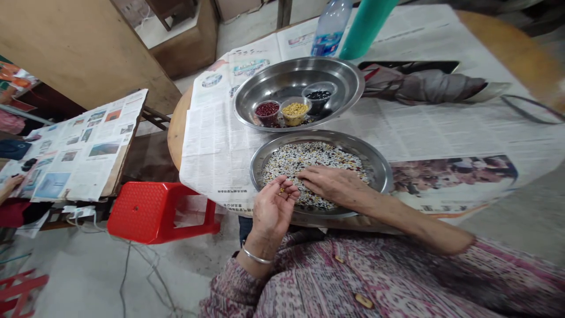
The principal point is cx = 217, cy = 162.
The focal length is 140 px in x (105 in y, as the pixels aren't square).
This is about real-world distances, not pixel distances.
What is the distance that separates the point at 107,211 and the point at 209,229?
2.092 feet

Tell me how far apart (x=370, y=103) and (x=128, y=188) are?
0.921 m

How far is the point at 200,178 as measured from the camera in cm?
43.4

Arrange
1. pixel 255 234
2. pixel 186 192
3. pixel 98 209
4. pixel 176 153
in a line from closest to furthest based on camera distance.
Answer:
1. pixel 255 234
2. pixel 176 153
3. pixel 186 192
4. pixel 98 209

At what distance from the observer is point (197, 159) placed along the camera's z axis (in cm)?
46.7

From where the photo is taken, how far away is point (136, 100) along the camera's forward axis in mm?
924

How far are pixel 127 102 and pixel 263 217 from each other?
1.197 meters

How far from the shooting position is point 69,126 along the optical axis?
3.995 feet

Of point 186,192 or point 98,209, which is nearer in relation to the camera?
point 186,192

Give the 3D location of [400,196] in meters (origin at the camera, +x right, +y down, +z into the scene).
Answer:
(0.350, 0.087, 0.270)

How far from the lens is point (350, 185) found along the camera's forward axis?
0.755ft

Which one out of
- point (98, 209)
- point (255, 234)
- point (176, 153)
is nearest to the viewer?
point (255, 234)

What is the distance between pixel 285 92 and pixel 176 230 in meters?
0.777

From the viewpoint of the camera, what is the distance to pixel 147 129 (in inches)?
62.47

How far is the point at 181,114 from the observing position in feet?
1.919

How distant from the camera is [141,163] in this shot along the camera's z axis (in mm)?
1403

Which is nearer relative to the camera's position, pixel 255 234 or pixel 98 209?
pixel 255 234

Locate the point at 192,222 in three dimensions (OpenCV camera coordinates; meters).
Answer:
(-0.177, 0.548, 0.970)

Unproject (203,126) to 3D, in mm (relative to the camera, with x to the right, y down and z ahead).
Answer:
(-51, -170, 508)

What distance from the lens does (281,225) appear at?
240mm

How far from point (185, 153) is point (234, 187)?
0.778 feet

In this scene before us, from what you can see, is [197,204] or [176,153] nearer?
[176,153]

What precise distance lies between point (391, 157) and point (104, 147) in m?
1.186
